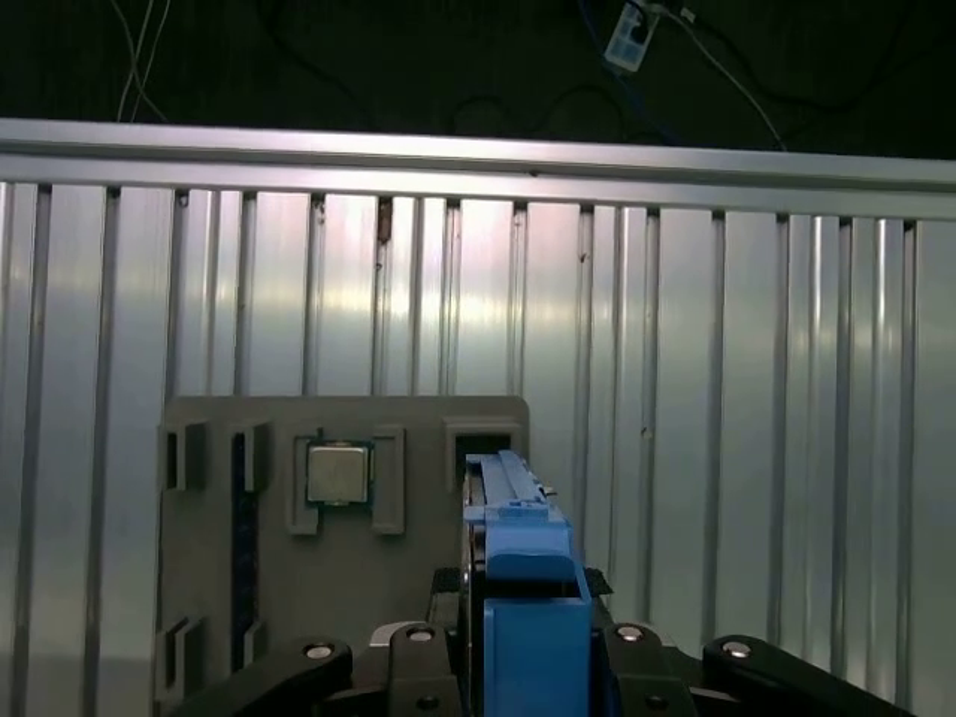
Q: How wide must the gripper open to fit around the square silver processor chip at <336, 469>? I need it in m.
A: 0.032 m
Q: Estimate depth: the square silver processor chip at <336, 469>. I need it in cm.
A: 32.3 cm
